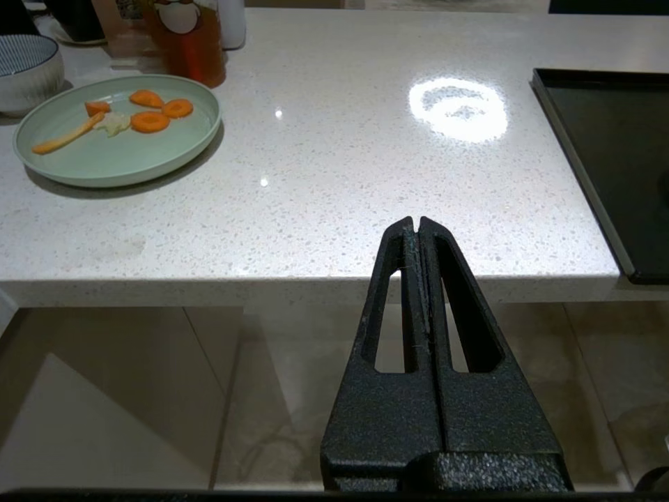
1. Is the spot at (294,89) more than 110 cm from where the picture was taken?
Nope
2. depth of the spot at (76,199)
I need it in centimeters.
45 cm
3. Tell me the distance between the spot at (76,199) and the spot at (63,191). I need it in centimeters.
2 cm
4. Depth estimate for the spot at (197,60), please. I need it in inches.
22 in
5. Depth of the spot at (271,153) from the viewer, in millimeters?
492 mm
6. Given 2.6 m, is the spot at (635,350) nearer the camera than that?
Yep
